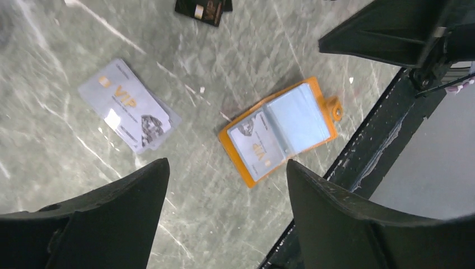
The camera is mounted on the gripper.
- Sweeping a ruler's edge bottom-to-top across the picture, which object does it meet first, the black card at (205, 10) or the white credit card at (114, 92)?
- The white credit card
- Which would survive longer if the image were gradually cropped from the right: the white credit card at (114, 92) or the black card at (205, 10)?
- The white credit card
- To crop the white credit card at (114, 92) out of this picture while leaving the black card at (205, 10) in, which edge, right or left, should the crop come from?
- Left
